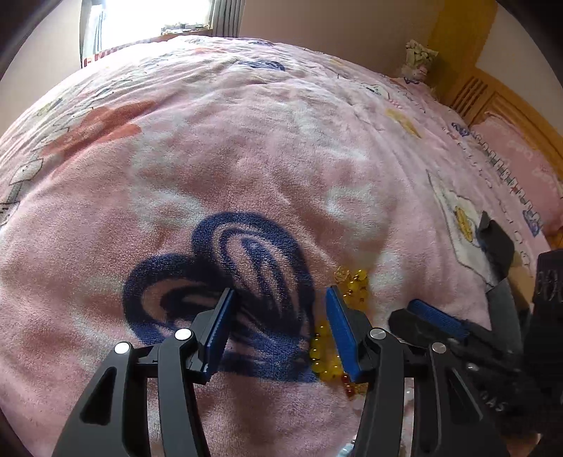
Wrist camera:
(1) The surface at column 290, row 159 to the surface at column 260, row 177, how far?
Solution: 4.1 cm
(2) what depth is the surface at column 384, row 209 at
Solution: The surface at column 384, row 209 sits about 18.0 cm away.
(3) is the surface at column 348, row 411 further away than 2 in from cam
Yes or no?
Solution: Yes.
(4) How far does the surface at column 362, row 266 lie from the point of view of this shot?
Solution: I'd estimate 15.2 cm.
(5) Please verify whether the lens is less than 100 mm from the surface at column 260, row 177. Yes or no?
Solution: No.
